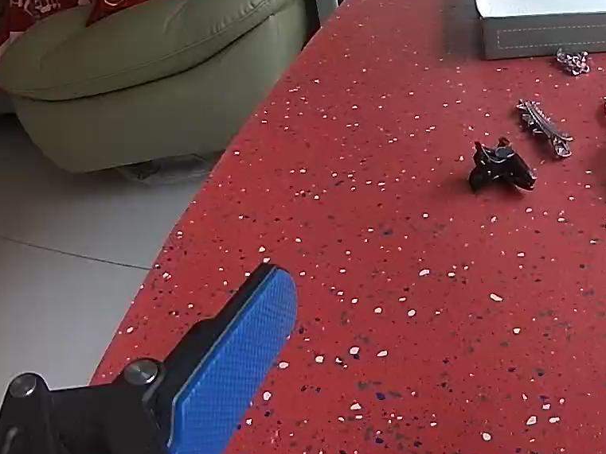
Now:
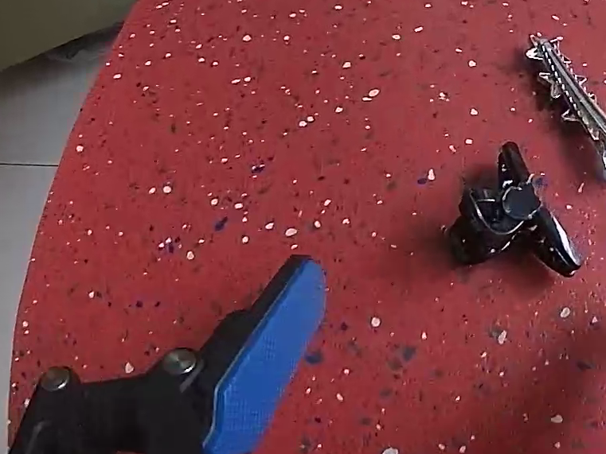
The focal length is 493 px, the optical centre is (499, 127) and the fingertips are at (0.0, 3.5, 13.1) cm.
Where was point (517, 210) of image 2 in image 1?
[502, 155]
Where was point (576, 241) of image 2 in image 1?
[537, 182]
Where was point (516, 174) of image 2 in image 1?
[504, 144]
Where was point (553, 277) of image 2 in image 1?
[522, 193]
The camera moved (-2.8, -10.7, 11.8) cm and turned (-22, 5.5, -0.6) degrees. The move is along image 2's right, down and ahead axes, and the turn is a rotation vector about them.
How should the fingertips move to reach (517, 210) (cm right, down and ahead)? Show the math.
In image 1: (502, 155)
Lens distortion: small
Corrected for the turn = (502, 155) rotated by (22, -5.5, 0.6) degrees = (454, -41)
Parallax in y = -41 - 210 = -251 px
Pixels from centre = -41 - 127 = -168 px
Depth = (focal length * move down - pixels from centre * move ahead) / parallax = (493 * (-10.7) - (-168) * 11.8) / (-251) = (-5275.1 - (-1982.4)) / (-251) = -3292.7 / (-251) = 13.1 cm
Right of the camera = (x - centre x) * depth / focal length = (517 - 499) * 13.1 / 493 = 0.5 cm
Down from the camera = (y - centre y) * depth / focal length = (210 - 127) * 13.1 / 493 = 2.2 cm
Offset = (right, down, depth) - fingertips = (0.5, 2.2, 13.1) - (0.0, 3.5, 13.1) = (0.5, -1.3, 0.0) cm
Between the fingers? maybe
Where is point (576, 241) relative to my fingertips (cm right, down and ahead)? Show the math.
In image 1: (537, 182)
Lens distortion: small
Corrected for the turn = (537, 182) rotated by (22, -5.5, 0.6) degrees = (490, -11)
Parallax in y = -11 - 241 = -252 px
Pixels from centre = -11 - 127 = -138 px
Depth = (focal length * move down - pixels from centre * move ahead) / parallax = (493 * (-10.7) - (-138) * 11.8) / (-252) = (-5275.1 - (-1628.4)) / (-252) = -3646.7 / (-252) = 14.5 cm
Right of the camera ~ 2.3 cm
Down from the camera ~ 3.5 cm
Offset = (right, down, depth) - fingertips = (2.3, 3.5, 14.5) - (0.0, 3.5, 13.1) = (2.3, 0.0, 1.4) cm
Between the fingers? maybe
